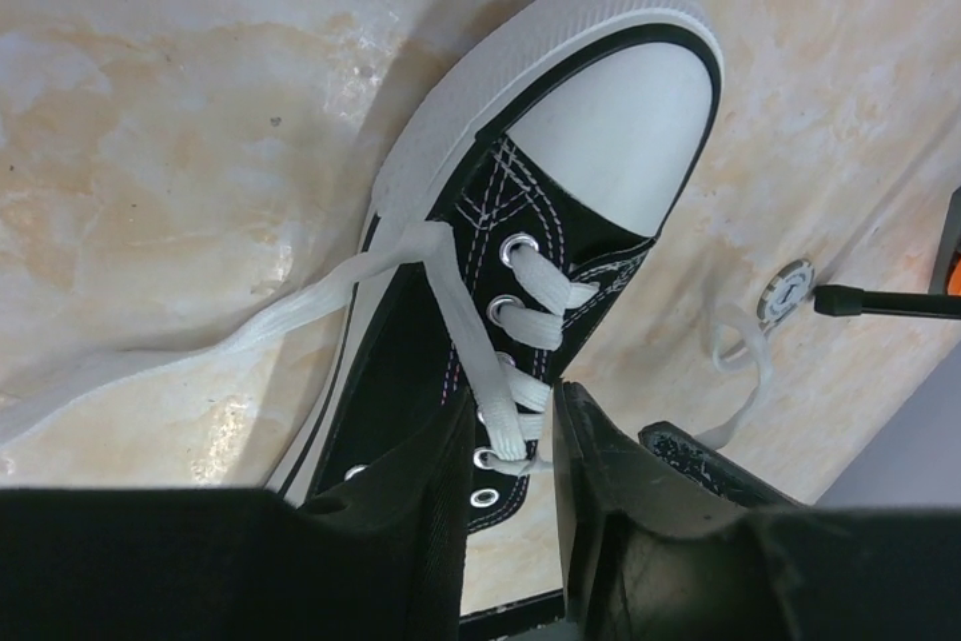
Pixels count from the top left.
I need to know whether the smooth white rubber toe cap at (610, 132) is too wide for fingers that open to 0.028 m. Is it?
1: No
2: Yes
2
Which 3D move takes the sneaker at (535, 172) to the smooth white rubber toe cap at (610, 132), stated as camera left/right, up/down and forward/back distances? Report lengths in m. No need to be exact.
right by 0.02 m; up by 0.01 m; forward by 0.00 m
